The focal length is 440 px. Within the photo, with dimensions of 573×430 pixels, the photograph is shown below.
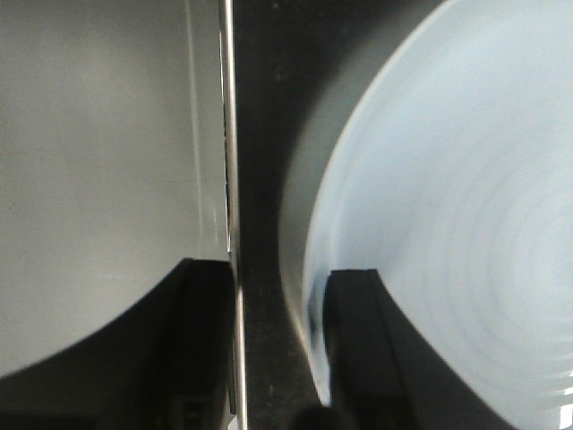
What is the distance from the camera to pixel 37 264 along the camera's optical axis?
0.900 m

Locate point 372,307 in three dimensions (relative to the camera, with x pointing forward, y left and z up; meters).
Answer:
(0.096, -0.021, -0.024)

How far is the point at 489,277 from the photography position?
0.140 meters

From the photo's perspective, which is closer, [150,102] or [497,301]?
[497,301]

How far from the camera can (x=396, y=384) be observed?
7.3 cm

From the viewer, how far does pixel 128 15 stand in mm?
838

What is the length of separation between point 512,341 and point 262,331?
0.267 ft

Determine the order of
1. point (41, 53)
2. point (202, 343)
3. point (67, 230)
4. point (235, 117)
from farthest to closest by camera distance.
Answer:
point (67, 230)
point (41, 53)
point (235, 117)
point (202, 343)

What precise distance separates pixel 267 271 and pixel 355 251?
2.6 centimetres

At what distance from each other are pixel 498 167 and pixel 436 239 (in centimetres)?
2.8

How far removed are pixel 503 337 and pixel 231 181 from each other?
0.330 feet

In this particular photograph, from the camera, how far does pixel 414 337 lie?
8.7cm

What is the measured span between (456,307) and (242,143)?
8.4 cm

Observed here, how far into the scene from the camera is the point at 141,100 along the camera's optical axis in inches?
33.75

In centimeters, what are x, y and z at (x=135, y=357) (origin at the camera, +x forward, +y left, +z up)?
(7.1, 2.3, -2.6)

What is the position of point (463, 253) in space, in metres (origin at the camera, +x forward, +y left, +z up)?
(0.137, -0.057, -0.018)

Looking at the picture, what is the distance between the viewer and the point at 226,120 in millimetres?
121

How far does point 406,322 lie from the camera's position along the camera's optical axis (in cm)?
9.2

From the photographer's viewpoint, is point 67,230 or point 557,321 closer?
point 557,321

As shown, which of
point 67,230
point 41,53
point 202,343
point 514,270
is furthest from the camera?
point 67,230

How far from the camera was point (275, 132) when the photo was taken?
122 millimetres

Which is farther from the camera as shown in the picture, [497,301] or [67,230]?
[67,230]

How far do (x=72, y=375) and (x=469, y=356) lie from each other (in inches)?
4.78
